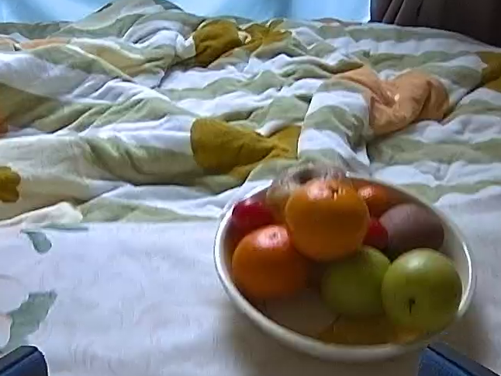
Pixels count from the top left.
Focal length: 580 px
please estimate depth for the white bowl
14.3 inches

Please compute the straight-line distance between the white bowl at [324, 354] and the big orange at [329, 217].
3.5 inches

Quick check: the big orange at [329, 217] wider than 4 inches? Return a boolean.
False

